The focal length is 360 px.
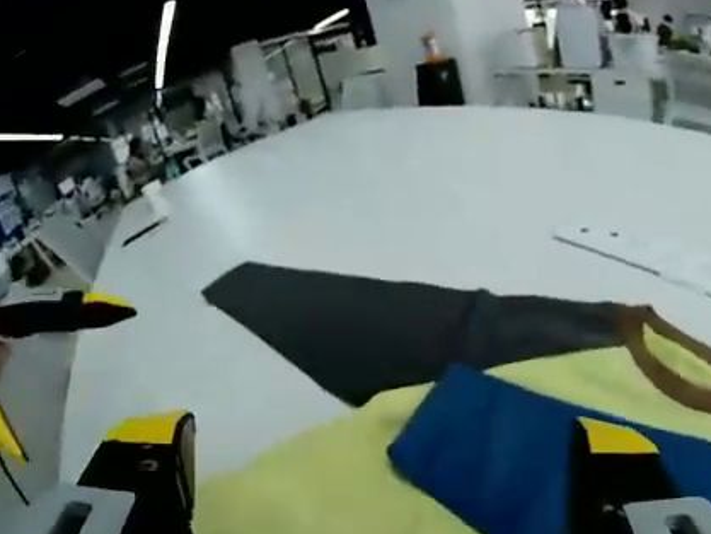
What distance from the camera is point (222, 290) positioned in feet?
1.424

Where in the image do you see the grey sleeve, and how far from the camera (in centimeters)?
(370, 318), 31.0 centimeters

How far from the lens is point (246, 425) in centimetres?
24.5

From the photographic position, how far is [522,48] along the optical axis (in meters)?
1.904

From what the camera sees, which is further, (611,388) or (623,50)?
(623,50)

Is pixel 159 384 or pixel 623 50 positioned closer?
pixel 159 384

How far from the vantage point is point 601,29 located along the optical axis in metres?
1.398

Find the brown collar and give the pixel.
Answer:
(687,354)

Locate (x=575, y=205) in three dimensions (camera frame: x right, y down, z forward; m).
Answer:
(0.266, -0.072, 0.375)

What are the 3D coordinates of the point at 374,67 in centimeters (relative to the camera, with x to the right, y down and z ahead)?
(16.1, -186.0, 300.4)

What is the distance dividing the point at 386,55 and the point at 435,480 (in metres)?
3.316

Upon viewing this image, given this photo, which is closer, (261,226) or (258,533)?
(258,533)

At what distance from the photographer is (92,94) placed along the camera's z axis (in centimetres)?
405.5

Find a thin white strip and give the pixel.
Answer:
(679, 268)

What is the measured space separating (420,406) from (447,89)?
2445 mm

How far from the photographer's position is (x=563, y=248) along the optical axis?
317 millimetres

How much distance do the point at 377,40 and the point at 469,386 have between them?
335.8 cm

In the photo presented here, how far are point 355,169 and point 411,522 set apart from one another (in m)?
0.656

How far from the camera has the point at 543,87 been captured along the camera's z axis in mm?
2409

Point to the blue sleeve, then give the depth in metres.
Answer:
(497, 464), 0.161 metres

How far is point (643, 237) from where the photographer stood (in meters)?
0.285
